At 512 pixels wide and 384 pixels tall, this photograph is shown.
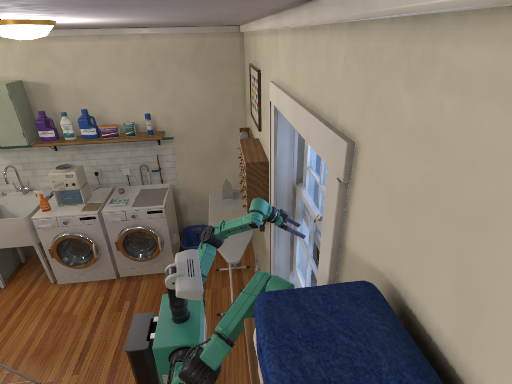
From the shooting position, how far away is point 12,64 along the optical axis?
2.869 m

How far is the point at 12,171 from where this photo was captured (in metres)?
3.305

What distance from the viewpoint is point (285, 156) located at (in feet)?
5.564

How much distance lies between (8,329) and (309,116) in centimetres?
339.7

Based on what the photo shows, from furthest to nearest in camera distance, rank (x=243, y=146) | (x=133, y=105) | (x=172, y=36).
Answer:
(x=133, y=105)
(x=172, y=36)
(x=243, y=146)

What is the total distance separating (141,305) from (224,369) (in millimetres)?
1099

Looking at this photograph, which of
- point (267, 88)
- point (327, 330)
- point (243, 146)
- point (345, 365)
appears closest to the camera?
point (345, 365)

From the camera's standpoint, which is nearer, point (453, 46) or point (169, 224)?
point (453, 46)

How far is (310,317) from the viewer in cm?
50.8

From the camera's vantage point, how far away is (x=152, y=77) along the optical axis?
10.059ft

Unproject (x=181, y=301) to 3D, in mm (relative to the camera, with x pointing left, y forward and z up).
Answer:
(263, 1094, -386)

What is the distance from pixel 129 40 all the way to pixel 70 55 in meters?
0.567

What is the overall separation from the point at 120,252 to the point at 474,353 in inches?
131.67

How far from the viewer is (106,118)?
3.184 meters

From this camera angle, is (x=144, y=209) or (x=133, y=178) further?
(x=133, y=178)

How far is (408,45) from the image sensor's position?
1.587 feet

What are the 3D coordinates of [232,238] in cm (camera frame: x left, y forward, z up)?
(19.0, 251.4, -37.7)

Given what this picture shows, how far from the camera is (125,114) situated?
10.466 feet

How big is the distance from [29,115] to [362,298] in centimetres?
355.4

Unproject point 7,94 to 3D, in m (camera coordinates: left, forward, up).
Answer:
(2.195, 2.741, 0.861)

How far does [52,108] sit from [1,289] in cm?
198.8

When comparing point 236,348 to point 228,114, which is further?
point 228,114

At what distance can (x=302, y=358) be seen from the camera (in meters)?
0.444
